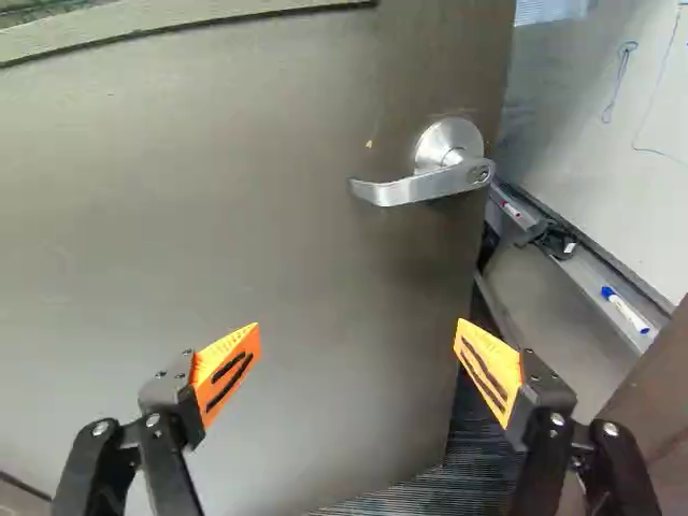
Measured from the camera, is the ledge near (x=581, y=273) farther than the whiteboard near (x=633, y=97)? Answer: yes
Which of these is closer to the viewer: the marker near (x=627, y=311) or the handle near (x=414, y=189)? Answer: The handle is closer to the camera.
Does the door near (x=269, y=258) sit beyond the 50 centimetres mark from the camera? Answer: no
